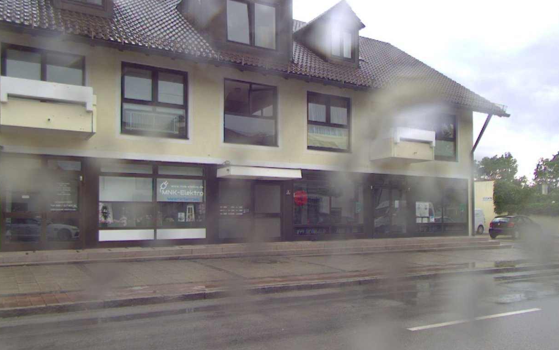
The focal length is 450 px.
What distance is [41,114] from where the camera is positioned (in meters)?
11.4

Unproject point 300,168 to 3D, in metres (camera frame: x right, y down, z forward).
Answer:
(0.79, -0.23, 17.23)

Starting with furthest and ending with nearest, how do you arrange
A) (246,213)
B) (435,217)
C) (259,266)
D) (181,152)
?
(435,217) → (246,213) → (181,152) → (259,266)

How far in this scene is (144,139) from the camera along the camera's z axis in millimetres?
14090

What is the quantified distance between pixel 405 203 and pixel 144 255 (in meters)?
12.2

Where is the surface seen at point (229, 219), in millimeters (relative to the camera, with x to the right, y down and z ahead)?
(-1747, 1509, 15636)

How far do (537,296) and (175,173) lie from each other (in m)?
10.5

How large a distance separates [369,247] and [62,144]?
10733mm

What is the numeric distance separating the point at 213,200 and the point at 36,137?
5732mm

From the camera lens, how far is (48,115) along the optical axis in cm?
1152

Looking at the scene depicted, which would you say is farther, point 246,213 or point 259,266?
point 246,213

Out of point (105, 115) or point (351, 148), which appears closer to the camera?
point (105, 115)

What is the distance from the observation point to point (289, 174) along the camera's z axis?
15.7 meters

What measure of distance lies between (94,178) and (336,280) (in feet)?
25.8

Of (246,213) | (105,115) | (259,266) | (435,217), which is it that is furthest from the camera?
(435,217)

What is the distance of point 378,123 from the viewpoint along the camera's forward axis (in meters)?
20.0

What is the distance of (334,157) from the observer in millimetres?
18123

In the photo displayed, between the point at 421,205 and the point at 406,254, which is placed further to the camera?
the point at 421,205

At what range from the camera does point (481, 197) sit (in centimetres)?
3571

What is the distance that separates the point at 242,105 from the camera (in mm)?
19749

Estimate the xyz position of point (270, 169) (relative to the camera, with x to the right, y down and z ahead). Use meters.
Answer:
(-0.31, -0.18, 15.28)

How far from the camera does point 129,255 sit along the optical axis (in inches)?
479

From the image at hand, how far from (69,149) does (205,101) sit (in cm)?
463
